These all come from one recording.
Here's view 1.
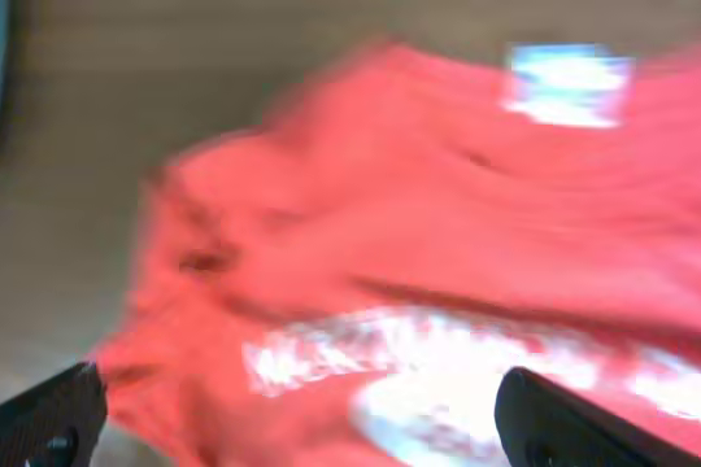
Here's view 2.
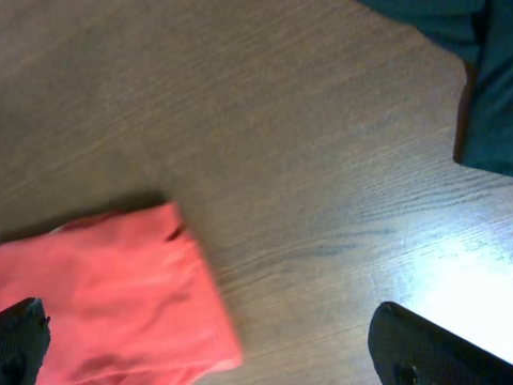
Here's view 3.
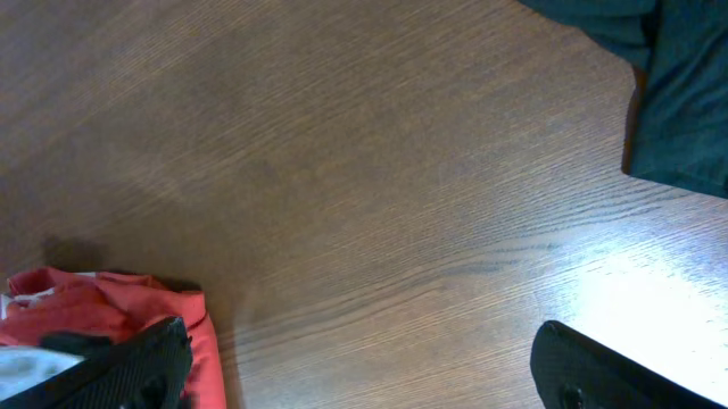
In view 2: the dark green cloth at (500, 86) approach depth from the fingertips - 7.5 inches
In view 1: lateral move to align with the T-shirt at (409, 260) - right by 2.6 inches
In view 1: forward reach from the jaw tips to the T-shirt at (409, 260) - 6.0 inches
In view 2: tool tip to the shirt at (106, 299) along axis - 7.9 inches
